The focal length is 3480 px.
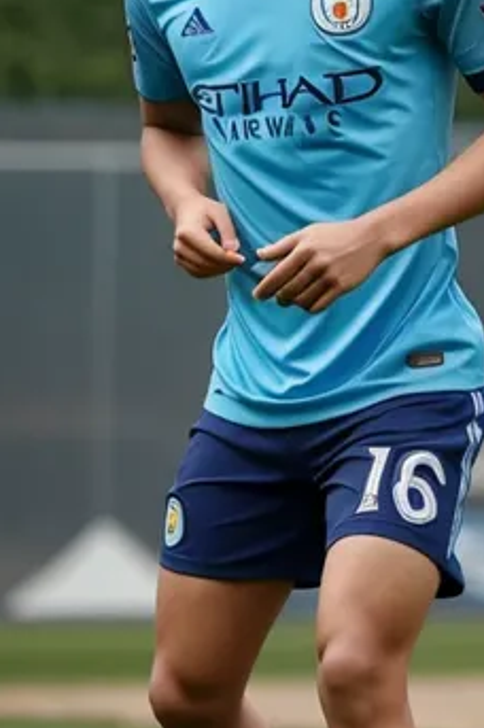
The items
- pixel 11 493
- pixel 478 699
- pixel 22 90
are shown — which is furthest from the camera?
pixel 22 90

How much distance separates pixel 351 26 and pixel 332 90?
0.35 ft

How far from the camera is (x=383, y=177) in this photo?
5582 millimetres

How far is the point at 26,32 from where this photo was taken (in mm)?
33197

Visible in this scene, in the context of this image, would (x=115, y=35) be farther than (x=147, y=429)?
Yes

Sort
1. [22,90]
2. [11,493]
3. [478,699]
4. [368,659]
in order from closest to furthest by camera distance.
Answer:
[368,659], [478,699], [11,493], [22,90]

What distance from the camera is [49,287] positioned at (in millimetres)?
20714

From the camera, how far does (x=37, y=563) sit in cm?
2026

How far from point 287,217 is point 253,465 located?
41cm

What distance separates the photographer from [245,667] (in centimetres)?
580

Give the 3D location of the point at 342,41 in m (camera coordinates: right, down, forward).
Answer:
(0.16, -0.52, 5.58)

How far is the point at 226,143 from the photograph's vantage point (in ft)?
18.8

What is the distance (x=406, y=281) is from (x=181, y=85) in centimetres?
75

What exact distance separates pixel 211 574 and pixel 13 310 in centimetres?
1491

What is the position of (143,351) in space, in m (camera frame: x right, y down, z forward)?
(-0.59, -0.08, 20.90)

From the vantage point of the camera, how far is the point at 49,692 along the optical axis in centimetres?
1574

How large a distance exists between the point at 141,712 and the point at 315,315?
365 inches

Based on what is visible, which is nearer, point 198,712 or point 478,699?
point 198,712

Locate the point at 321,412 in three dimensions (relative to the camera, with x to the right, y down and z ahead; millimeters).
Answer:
(128, 79, 5594)

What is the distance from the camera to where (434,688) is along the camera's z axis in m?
15.9

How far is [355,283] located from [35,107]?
27980 mm

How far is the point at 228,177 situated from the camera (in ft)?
18.9
